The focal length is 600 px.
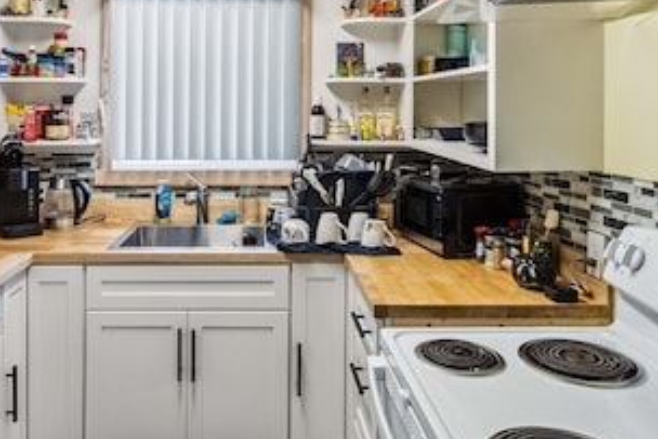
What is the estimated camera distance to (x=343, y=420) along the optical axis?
240 centimetres

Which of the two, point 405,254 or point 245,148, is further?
point 245,148

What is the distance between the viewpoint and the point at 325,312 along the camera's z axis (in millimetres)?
2322

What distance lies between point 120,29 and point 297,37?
2.89 ft

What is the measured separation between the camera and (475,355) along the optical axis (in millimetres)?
1402

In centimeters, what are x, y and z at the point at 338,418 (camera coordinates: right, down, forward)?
(2, 72, 240)

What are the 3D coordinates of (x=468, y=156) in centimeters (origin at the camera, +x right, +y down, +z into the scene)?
(46, -22, 204)

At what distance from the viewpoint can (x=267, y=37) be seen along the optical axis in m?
2.90

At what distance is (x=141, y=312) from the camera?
7.48 ft

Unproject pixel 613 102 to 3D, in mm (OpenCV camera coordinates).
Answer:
(841, -358, 1823)

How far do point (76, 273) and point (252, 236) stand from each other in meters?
0.74

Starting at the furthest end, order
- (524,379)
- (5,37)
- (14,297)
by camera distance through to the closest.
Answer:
(5,37) > (14,297) > (524,379)

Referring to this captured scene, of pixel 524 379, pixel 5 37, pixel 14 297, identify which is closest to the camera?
pixel 524 379

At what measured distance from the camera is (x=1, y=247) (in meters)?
2.27

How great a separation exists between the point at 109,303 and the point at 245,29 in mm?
1451

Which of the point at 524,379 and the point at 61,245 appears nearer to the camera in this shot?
the point at 524,379

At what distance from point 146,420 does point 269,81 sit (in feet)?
5.22

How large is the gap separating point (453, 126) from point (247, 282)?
115 cm

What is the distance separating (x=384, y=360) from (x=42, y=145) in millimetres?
2046

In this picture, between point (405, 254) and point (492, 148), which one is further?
point (405, 254)

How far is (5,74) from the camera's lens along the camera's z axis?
2.65 m

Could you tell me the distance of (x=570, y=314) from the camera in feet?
5.67

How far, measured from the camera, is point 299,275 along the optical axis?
2299mm
